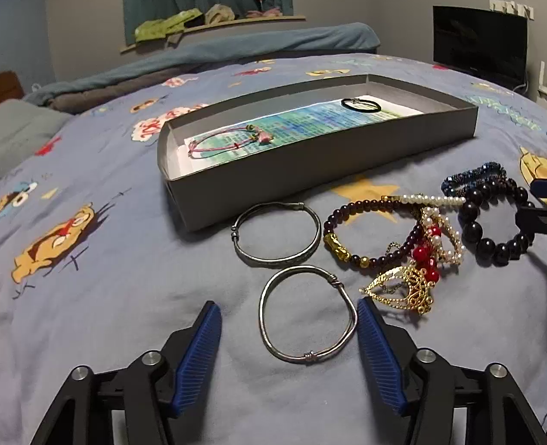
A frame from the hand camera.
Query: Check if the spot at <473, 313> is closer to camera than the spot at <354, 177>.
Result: yes
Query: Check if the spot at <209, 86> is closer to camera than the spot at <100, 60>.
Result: yes
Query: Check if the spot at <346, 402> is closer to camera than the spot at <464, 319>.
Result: yes
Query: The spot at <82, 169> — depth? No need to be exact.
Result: about 30cm
